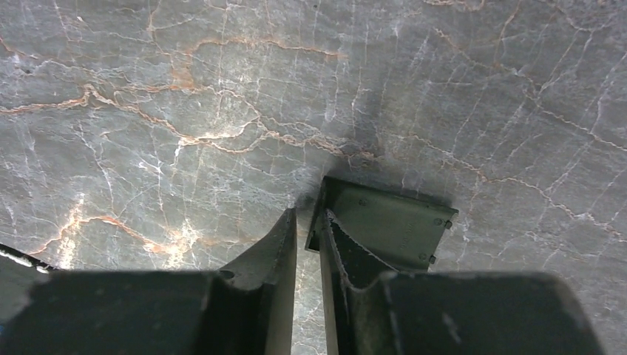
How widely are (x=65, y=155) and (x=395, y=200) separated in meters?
0.162

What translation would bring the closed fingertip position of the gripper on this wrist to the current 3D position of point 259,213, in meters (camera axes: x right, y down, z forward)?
(-0.024, 0.000, 0.008)

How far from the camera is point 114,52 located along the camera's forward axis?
0.137 m

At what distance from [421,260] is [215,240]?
10.4cm

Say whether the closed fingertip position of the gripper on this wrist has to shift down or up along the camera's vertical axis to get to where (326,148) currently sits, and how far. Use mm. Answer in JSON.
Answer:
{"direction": "up", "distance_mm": 30}

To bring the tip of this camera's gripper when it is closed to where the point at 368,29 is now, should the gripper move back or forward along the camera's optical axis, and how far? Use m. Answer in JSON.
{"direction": "back", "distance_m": 0.025}

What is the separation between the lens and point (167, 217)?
6.45 inches

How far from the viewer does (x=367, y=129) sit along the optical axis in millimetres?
138

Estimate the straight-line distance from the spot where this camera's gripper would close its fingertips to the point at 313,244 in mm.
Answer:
18

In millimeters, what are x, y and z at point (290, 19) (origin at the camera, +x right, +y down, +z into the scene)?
(-8, -63, 126)

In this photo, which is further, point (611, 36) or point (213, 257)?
point (213, 257)

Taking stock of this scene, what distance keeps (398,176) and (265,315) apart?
0.345 ft

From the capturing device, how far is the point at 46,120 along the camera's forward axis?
0.151 m

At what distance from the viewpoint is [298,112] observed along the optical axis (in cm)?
13.8

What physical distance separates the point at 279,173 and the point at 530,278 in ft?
0.400

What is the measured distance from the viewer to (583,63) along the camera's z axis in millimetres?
121

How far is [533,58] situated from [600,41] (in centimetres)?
2.3

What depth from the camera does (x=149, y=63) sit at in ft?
0.450

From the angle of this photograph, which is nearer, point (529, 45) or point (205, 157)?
point (529, 45)

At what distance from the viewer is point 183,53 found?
0.440 feet

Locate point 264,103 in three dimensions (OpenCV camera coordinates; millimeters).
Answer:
(-21, -32, 139)

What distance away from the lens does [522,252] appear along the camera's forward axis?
15.1 cm

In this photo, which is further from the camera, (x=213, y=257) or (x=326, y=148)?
(x=213, y=257)

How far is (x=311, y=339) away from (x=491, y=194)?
0.408ft

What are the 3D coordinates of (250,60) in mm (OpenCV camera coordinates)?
(-26, -49, 133)
